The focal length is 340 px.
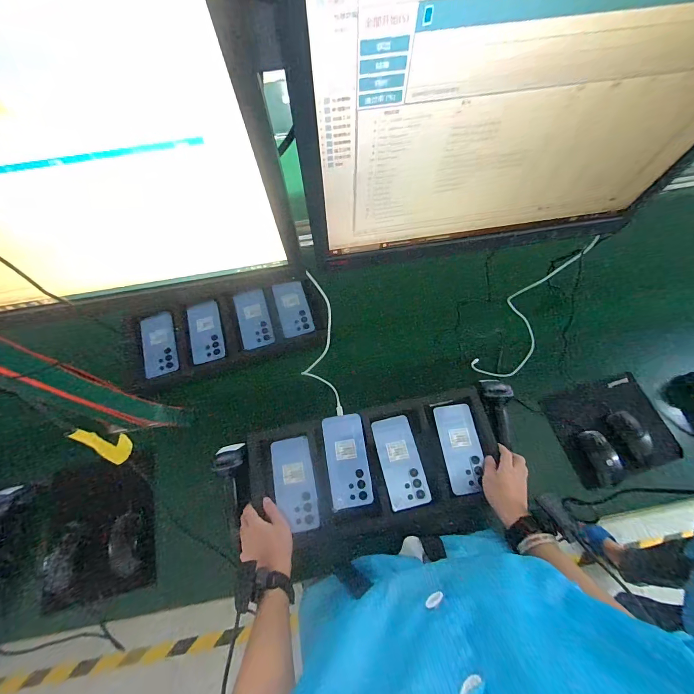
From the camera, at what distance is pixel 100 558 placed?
2.038 feet

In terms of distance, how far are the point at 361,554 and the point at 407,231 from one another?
551 mm

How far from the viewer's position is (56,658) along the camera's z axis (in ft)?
3.496

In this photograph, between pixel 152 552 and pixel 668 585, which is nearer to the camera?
pixel 152 552

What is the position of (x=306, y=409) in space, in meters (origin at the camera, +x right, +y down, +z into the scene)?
(-0.084, 0.129, 0.693)

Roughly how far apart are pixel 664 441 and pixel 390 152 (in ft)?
2.811

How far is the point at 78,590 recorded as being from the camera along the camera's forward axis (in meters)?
0.612

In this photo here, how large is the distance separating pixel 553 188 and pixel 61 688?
1840mm

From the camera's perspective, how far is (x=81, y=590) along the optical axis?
2.007 feet

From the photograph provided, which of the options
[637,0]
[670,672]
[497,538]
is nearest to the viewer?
[637,0]

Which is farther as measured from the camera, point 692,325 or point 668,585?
point 668,585

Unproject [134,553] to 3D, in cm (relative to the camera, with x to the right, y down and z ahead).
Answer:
(-40.1, 39.0, 63.4)

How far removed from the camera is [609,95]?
0.247m

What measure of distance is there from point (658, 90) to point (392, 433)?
58.6 cm

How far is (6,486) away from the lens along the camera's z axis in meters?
0.643

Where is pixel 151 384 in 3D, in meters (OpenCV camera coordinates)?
(-0.439, 0.084, 0.755)

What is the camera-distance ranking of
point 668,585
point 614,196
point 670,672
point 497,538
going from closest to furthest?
point 670,672
point 614,196
point 497,538
point 668,585

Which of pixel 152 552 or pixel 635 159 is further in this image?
pixel 152 552

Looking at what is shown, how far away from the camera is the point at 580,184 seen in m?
0.333

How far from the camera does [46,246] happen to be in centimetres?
33.3

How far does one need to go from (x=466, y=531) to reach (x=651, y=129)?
604mm

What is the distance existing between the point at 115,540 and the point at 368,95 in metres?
0.812

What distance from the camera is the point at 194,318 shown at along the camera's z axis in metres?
0.836
